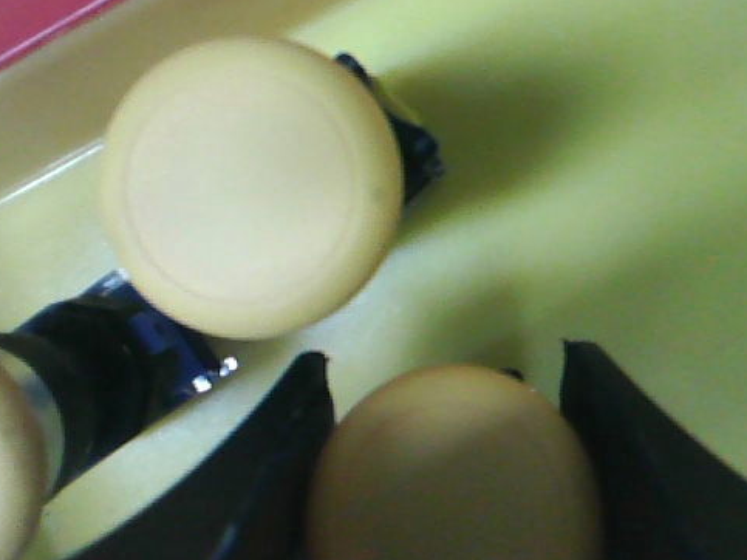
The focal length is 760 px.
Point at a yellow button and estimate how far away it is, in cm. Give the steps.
Position in the image: (252, 164)
Opposite edges: (102, 187), (401, 187)
Size in pixels = 401 - 102 = 299 px
Actual size ≈ 3.8 cm
Distance from the camera = focal length · actual size / size in pixels = 760 · 3.8 / 299 = 9.7 cm
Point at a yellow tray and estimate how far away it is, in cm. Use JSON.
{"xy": [665, 51], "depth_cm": 16.7}
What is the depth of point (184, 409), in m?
0.173
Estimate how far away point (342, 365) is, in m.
0.171
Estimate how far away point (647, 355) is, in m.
0.167
